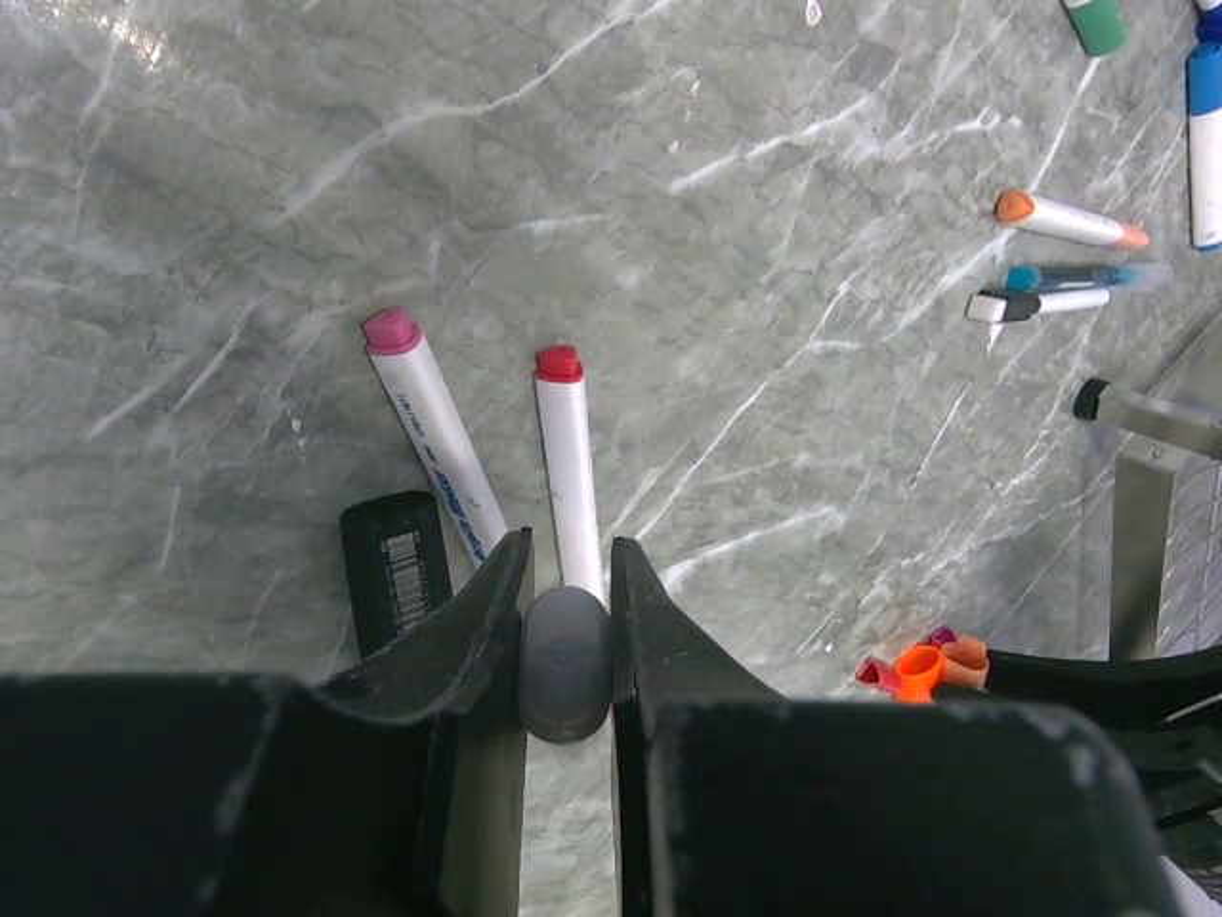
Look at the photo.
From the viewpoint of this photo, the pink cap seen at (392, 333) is 165 mm away.
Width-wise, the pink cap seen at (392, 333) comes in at 11 mm.
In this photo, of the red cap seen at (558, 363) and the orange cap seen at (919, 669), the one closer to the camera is the red cap.
